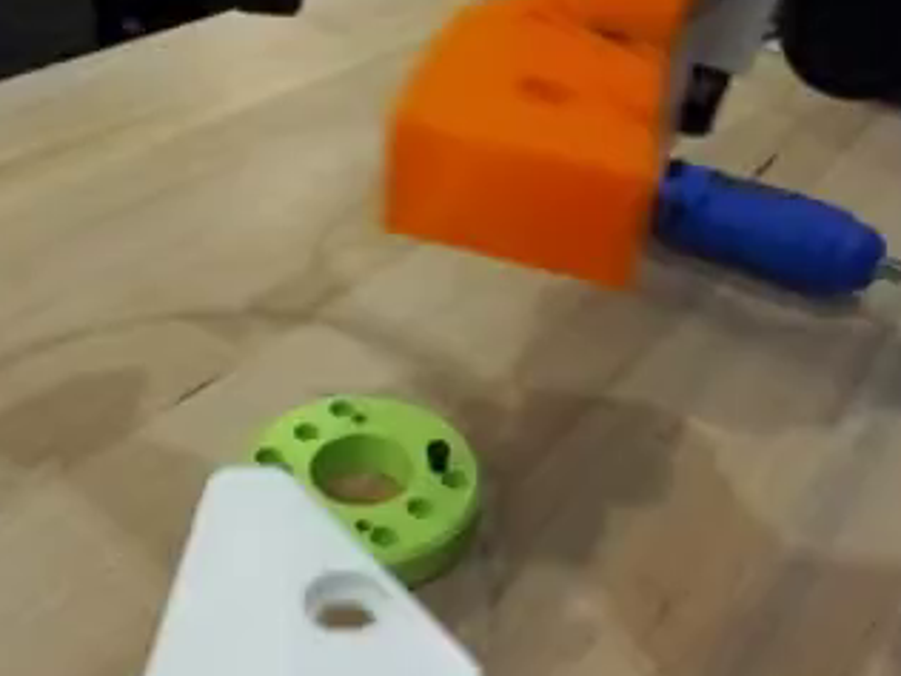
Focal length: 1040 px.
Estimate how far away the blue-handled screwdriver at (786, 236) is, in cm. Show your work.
True size ≈ 4.7 cm
Opposite edges: (771, 283), (801, 194)
Size in the image = sqrt((801 - 771)^2 + (283 - 194)^2) = 94 px
Distance from the camera = focal length * true size / size in the image = 1040 * 4.7 / 94 = 52.0 cm
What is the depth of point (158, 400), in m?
0.41
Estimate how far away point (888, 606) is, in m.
0.37
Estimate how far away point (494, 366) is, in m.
0.44
